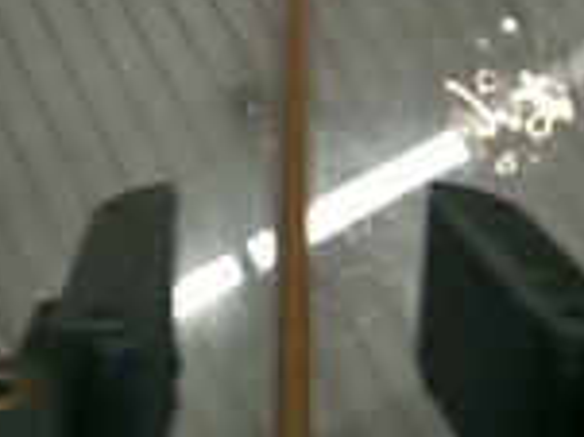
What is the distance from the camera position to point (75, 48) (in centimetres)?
20.9

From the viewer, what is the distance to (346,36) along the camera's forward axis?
21.5 centimetres

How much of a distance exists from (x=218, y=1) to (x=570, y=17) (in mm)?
86

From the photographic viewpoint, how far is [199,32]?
21.2cm

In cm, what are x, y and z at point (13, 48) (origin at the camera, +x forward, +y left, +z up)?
(20.8, 7.1, 4.3)

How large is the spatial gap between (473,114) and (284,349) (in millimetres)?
75

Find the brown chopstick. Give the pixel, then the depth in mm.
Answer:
(295, 210), 201 mm

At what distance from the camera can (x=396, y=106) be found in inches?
8.28

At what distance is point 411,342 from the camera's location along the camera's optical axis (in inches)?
7.68

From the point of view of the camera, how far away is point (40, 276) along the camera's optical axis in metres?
0.193

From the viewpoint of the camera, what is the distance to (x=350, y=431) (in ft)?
0.619

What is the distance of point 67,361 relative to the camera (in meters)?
0.074

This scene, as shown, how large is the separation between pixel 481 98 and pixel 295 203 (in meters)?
0.054

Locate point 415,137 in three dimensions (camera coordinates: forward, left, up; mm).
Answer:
(209, -30, 20)

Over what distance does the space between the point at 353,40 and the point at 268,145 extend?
0.118 ft
